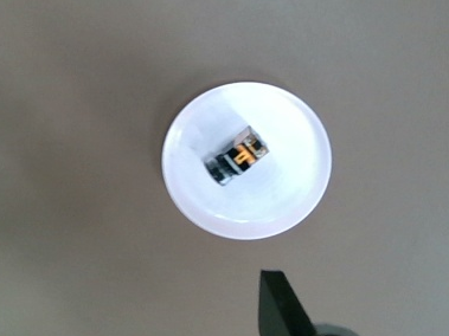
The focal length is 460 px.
**Question:** Advance the TCP 200 mm along its approach direction: would it remain short of the white plate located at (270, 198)? Return JSON.
**Answer:** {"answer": true}

**Question:** Compute the lateral displacement of the white plate from the center of the fingertips. Report lengths in mm. Return JSON. Use signs: + is right.
**Answer:** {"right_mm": 143}

